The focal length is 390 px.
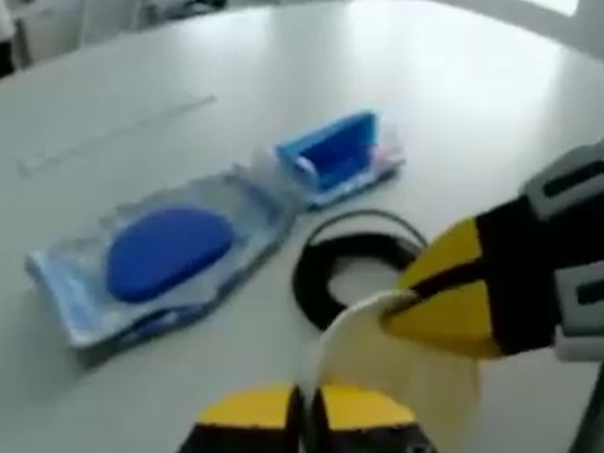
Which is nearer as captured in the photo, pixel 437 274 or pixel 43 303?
pixel 437 274

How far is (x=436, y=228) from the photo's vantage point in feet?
1.104

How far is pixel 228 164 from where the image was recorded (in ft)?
1.323

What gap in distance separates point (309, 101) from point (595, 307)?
1.639 ft

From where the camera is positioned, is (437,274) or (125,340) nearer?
(437,274)

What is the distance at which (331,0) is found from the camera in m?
1.316

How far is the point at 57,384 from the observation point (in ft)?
0.670

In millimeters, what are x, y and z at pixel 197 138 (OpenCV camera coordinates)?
(-124, -105, 446)

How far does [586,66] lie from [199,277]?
1433 mm

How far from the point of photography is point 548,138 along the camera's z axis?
50.2cm

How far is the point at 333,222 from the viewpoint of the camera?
33.1 centimetres

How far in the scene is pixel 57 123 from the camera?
1.598ft

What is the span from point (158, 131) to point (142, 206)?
0.178 metres

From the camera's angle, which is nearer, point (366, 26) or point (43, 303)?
point (43, 303)

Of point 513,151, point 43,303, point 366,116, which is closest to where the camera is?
point 43,303

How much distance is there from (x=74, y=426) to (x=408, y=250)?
26.9 centimetres

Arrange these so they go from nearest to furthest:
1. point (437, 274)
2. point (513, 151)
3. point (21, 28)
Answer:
point (437, 274) < point (513, 151) < point (21, 28)

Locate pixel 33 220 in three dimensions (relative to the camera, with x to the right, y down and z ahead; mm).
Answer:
(-267, -5, 323)

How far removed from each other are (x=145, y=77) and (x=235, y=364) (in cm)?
57.2

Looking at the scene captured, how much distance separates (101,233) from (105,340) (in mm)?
106

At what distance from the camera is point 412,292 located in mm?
142

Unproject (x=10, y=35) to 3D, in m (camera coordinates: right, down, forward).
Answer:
(-1.895, -1.231, 1.778)

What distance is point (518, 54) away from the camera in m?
0.936
